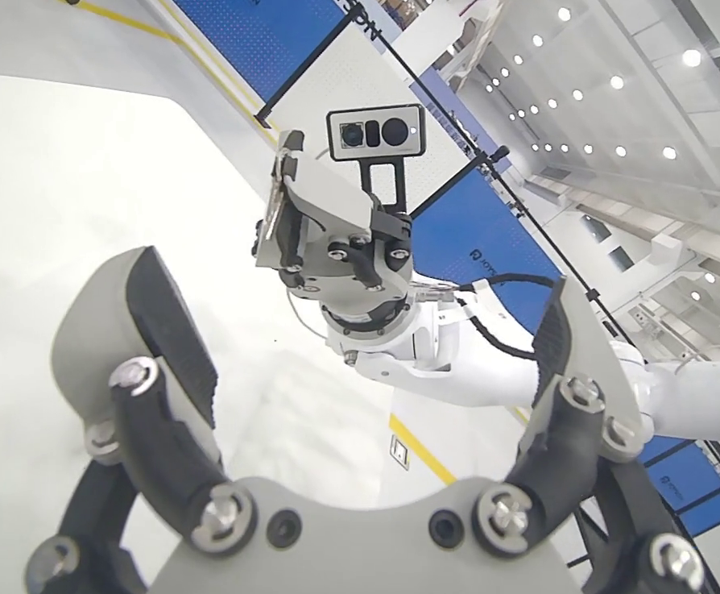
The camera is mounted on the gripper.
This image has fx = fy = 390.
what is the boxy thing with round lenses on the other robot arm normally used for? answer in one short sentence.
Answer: it's a camera, used to let the robot see what it's working on.
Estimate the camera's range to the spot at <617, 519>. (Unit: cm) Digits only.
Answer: 7.7
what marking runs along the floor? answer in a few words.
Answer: yellow stripes
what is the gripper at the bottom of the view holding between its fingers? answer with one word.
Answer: nothing
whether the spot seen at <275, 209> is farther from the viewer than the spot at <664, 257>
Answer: No.
